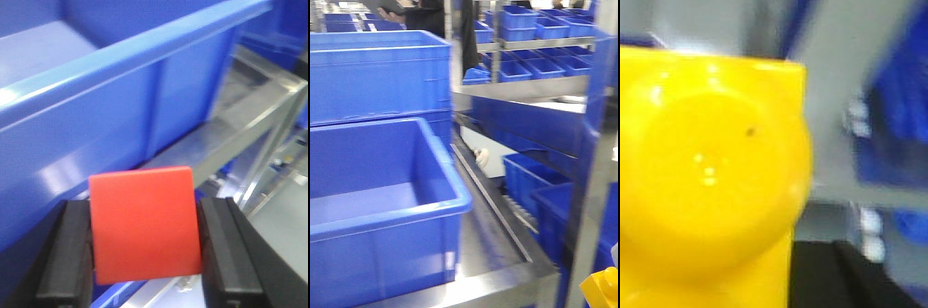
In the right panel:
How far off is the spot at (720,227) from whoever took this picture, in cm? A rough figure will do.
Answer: approx. 9 centimetres
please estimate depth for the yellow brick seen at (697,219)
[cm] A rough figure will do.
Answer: approx. 9 centimetres
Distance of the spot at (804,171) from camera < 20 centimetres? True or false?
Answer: true
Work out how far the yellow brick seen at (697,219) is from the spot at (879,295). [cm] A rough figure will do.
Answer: approx. 3 centimetres
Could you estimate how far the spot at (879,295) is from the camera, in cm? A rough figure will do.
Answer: approx. 10 centimetres
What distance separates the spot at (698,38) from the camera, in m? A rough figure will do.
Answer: approx. 0.32 metres
